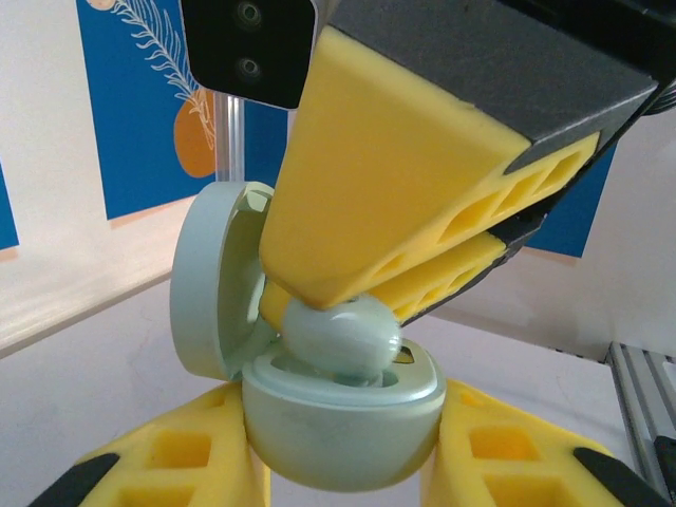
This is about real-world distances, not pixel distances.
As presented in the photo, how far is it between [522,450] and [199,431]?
0.174 feet

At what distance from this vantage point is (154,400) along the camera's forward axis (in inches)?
18.18

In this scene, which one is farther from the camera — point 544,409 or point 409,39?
point 544,409

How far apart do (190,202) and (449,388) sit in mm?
771

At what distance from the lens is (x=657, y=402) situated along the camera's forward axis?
1.719 ft

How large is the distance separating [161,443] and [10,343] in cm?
61.6

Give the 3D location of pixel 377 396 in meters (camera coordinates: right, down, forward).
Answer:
(0.006, 0.024, 0.067)

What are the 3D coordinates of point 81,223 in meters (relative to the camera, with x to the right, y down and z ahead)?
(-0.367, -0.040, 0.588)

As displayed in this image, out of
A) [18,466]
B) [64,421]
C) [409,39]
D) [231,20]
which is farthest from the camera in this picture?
[64,421]

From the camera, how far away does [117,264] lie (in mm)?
659

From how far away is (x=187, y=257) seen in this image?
67 mm

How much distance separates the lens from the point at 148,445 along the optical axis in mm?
64

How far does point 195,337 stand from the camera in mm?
69

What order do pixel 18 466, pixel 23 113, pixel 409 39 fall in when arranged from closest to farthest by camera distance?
pixel 409 39 → pixel 18 466 → pixel 23 113

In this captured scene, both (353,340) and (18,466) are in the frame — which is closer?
(353,340)

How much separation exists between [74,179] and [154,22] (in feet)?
0.88

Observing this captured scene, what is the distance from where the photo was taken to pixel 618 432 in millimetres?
471

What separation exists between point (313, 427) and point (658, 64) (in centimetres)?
9.1

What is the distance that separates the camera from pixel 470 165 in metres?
0.05

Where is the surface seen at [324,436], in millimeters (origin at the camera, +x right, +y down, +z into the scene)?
(-2, 29, 65)

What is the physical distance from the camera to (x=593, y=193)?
1.966 feet

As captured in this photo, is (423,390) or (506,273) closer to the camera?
(423,390)

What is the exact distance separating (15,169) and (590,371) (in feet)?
2.60
